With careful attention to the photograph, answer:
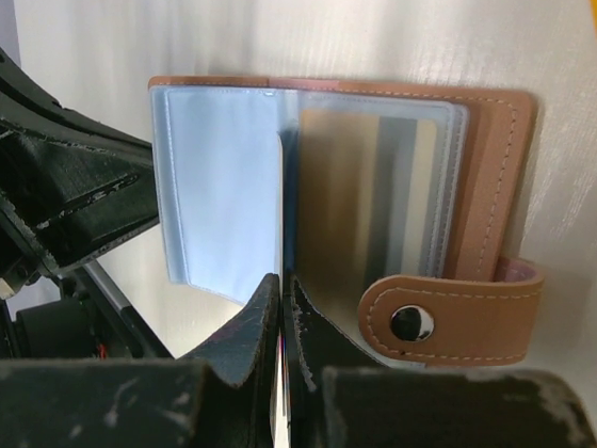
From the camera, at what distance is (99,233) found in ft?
0.642

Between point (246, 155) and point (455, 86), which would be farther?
point (246, 155)

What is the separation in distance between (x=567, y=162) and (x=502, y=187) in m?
0.015

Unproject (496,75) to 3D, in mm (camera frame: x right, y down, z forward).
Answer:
(49, -37, 104)

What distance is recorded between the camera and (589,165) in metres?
0.093

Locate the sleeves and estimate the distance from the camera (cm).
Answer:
(220, 200), 17.6 cm

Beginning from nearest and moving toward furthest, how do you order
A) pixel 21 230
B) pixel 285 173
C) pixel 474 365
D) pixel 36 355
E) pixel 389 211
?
pixel 474 365, pixel 389 211, pixel 285 173, pixel 21 230, pixel 36 355

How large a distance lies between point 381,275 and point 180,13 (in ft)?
0.557

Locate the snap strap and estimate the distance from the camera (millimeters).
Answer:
(454, 319), 97 millimeters

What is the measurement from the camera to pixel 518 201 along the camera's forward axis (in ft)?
0.345

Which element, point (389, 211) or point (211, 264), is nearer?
point (389, 211)

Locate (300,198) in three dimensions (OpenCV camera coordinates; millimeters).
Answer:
(1, -9, 153)

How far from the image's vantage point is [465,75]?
11.0 centimetres

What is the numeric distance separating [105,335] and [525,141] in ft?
1.253

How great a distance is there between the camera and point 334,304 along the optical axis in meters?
0.148

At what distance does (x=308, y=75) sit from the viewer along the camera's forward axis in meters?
0.152

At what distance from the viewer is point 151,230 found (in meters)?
0.285

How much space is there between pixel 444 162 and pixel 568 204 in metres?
0.030

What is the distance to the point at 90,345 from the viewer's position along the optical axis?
37.7 centimetres
